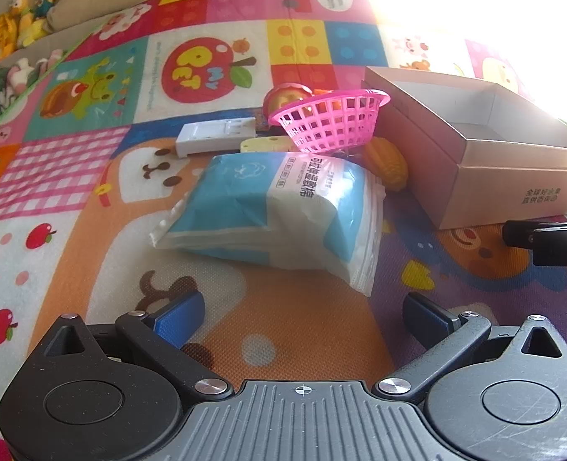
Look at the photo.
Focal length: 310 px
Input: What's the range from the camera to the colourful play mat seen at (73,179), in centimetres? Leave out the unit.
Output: 26.4
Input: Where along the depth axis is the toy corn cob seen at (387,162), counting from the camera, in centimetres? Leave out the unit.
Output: 22.0
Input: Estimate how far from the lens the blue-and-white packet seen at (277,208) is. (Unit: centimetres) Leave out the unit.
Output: 15.3
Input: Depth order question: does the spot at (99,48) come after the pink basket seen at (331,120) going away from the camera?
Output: yep
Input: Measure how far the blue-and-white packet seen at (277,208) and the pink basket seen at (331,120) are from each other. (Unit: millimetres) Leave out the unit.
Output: 85
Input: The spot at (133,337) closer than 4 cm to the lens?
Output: nope
